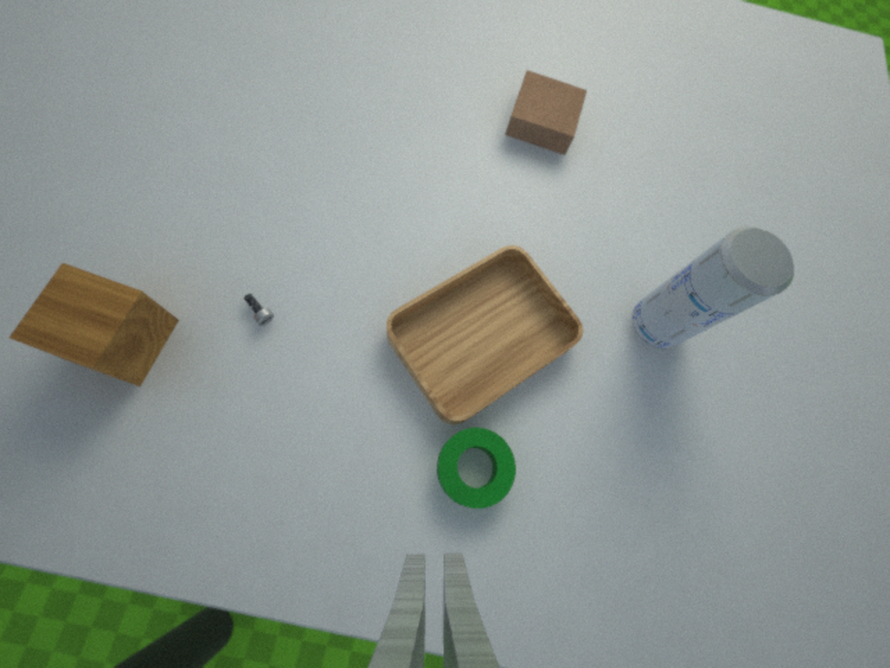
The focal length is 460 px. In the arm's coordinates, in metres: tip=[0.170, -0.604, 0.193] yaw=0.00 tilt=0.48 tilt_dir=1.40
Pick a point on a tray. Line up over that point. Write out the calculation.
Tray: at (481, 333)
Going straight down, the gripper lands at: (408, 523)
Gap right in the image ≈ 0.063 m
Gap up in the image ≈ 0.159 m
Image right, in the arm's axes = (cos(yaw), sin(yaw)) = (cos(0.00), sin(0.00)) = (1.000, 0.000)
Image up, in the arm's axes = (-sin(yaw), cos(yaw)) = (0.000, 1.000)
Move = gap right × image right + gap up × image up = 0.063 × (1.000, 0.000) + 0.159 × (0.000, 1.000) = (0.063, 0.159) m
Goal = tip + move = (0.170, -0.604) + (0.063, 0.159) = (0.233, -0.445) m
Distance to move = √(0.063² + 0.159²) = 0.171 m
Lined up to begin with (within 0.02 m)? 0.171 ≥ 0.02, so no
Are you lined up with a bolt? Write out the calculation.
Bolt: at (259, 311)
Going straight down, the gripper lands at: (408, 523)
Gap right in the image ≈ -0.131 m
Gap up in the image ≈ 0.170 m
Image right, in the arm's axes = (cos(yaw), sin(yaw)) = (cos(0.00), sin(0.00)) = (1.000, 0.000)
Image up, in the arm's axes = (-sin(yaw), cos(yaw)) = (0.000, 1.000)
Move = gap right × image right + gap up × image up = -0.131 × (1.000, 0.000) + 0.170 × (0.000, 1.000) = (-0.131, 0.170) m
Goal = tip + move = (0.170, -0.604) + (-0.131, 0.170) = (0.039, -0.434) m
Distance to move = √((-0.131)² + 0.170²) = 0.215 m
Lined up (within 0.02 m)? 0.215 ≥ 0.02, so no
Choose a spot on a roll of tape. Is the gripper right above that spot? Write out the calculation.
Roll of tape: at (497, 458)
Going straight down, the gripper lands at: (408, 523)
Gap right in the image ≈ 0.069 m
Gap up in the image ≈ 0.049 m
Image right, in the arm's axes = (cos(yaw), sin(yaw)) = (cos(0.00), sin(0.00)) = (1.000, 0.000)
Image up, in the arm's axes = (-sin(yaw), cos(yaw)) = (0.000, 1.000)
Move = gap right × image right + gap up × image up = 0.069 × (1.000, 0.000) + 0.049 × (0.000, 1.000) = (0.069, 0.049) m
Goal = tip + move = (0.170, -0.604) + (0.069, 0.049) = (0.239, -0.555) m
Distance to move = √(0.069² + 0.049²) = 0.085 m
Lined up (within 0.02 m)? 0.085 ≥ 0.02, so no
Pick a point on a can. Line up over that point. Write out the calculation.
Can: at (715, 287)
Going straight down, the gripper lands at: (408, 523)
Gap right in the image ≈ 0.212 m
Gap up in the image ≈ 0.162 m
Image right, in the arm's axes = (cos(yaw), sin(yaw)) = (cos(0.00), sin(0.00)) = (1.000, 0.000)
Image up, in the arm's axes = (-sin(yaw), cos(yaw)) = (0.000, 1.000)
Move = gap right × image right + gap up × image up = 0.212 × (1.000, 0.000) + 0.162 × (0.000, 1.000) = (0.212, 0.162) m
Goal = tip + move = (0.170, -0.604) + (0.212, 0.162) = (0.382, -0.442) m
Distance to move = √(0.212² + 0.162²) = 0.267 m
Lined up to begin with (within 0.02 m)? 0.267 ≥ 0.02, so no
